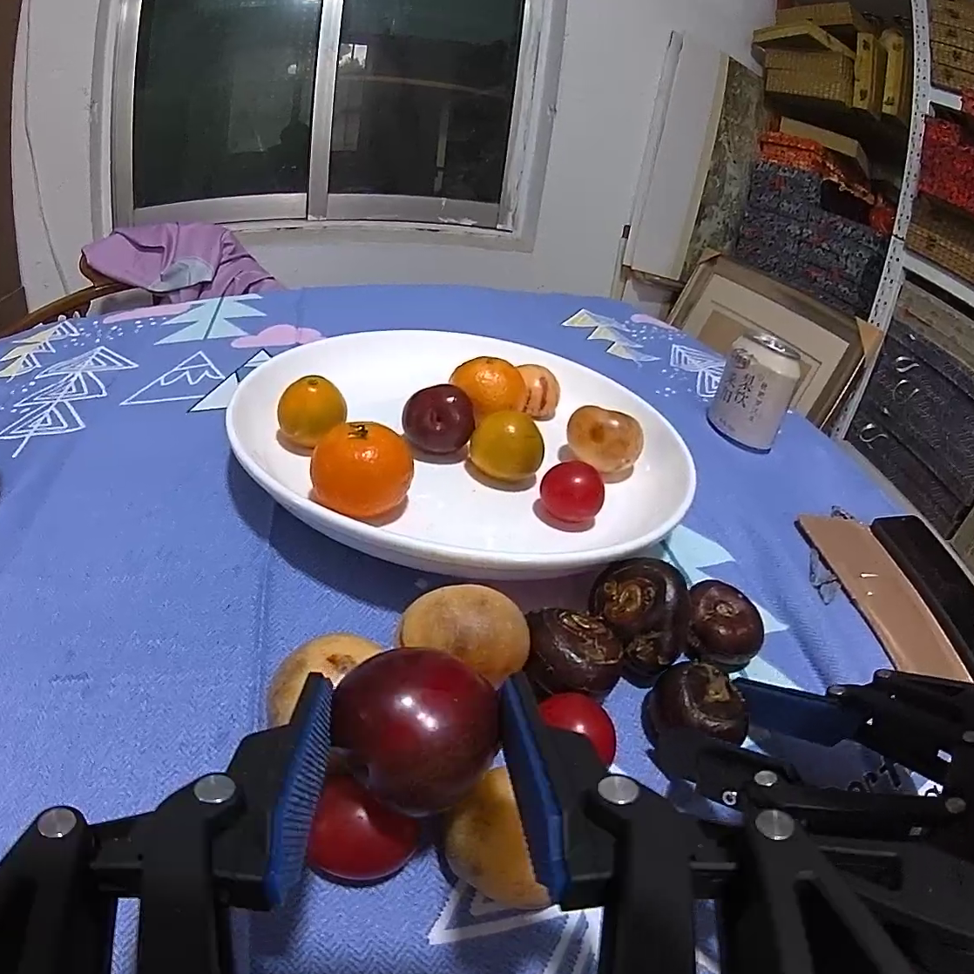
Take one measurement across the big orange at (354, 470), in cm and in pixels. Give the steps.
Actual span ~ 4.4 cm
Edges: (310, 470), (413, 470)
Span in the image = 413 - 310 = 103 px
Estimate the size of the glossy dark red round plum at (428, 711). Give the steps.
Actual span ~ 3.5 cm
Edges: (360, 780), (470, 669)
Span in the image = sqrt((470 - 360)**2 + (780 - 669)**2) = 156 px
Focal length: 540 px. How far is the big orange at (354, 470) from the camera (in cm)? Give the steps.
Depth = focal length * actual span / span in the image = 540 * 4.4 / 103 = 23.1 cm
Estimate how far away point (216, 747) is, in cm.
16.3
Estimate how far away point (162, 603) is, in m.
0.207
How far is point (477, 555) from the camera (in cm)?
18.8
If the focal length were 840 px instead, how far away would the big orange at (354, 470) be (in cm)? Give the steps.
Depth = focal length * actual span / span in the image = 840 * 4.4 / 103 = 35.9 cm
